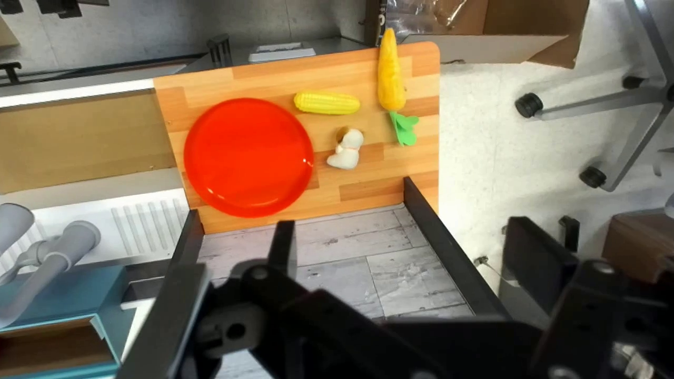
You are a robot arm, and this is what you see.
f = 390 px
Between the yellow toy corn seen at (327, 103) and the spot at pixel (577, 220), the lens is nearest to the yellow toy corn seen at (327, 103).
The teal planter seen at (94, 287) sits fifty-three centimetres from the camera.
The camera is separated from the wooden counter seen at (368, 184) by sixty-one centimetres.
